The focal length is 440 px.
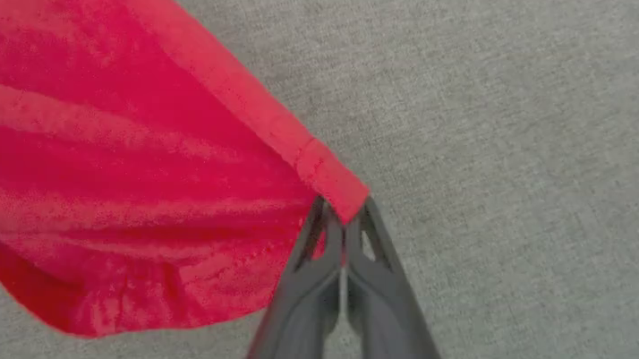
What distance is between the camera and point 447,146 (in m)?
0.15

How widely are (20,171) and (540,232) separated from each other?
0.543 ft

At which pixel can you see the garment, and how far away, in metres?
(41,109), 0.140 metres

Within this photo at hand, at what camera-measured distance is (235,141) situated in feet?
0.46

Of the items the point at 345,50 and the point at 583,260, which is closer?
the point at 583,260

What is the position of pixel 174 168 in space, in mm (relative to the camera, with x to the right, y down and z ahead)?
(-45, -4, 141)

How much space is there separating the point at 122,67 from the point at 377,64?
0.290 ft

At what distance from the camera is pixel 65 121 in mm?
140

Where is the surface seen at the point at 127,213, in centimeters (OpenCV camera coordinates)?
(-5.8, 1.0, 13.7)

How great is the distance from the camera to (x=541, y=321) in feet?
0.45

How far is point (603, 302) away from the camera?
0.14m

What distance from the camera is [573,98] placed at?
151 mm

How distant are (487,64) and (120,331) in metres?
0.15

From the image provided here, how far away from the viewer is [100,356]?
0.485ft

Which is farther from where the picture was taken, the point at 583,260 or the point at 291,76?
the point at 291,76

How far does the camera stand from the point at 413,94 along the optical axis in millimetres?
158

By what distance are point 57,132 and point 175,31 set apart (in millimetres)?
48
